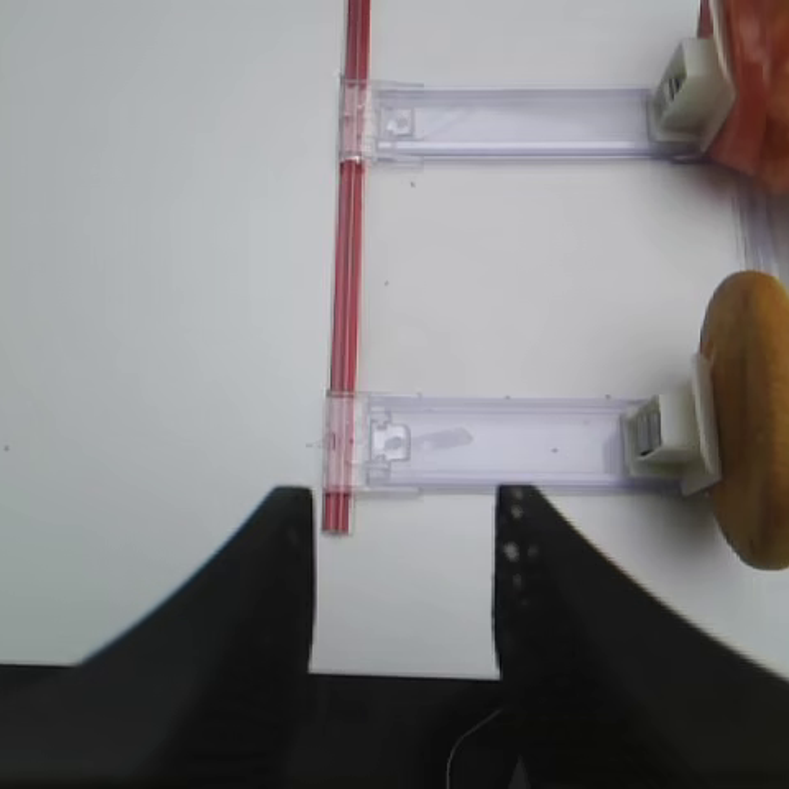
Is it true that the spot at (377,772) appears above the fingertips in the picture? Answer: nope
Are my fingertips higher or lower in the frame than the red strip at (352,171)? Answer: lower
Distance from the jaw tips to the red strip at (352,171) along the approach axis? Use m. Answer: 0.248 m
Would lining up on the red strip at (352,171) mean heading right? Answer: nope
